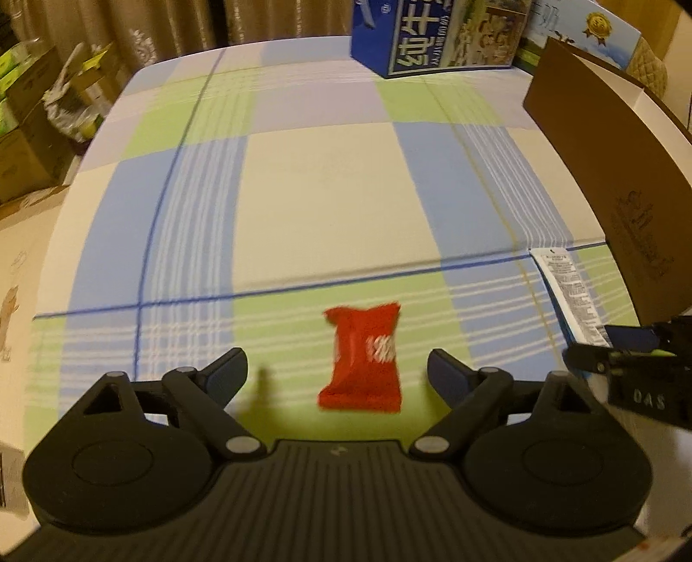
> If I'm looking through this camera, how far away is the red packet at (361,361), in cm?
It's about 16.9 cm away.
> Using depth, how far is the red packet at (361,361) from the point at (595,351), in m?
That's roughly 0.153 m.
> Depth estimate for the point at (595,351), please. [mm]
About 154 mm from the camera.
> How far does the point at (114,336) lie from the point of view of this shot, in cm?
Around 18.6 cm.
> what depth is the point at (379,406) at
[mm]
About 171 mm from the camera.
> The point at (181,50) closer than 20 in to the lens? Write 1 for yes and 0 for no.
0
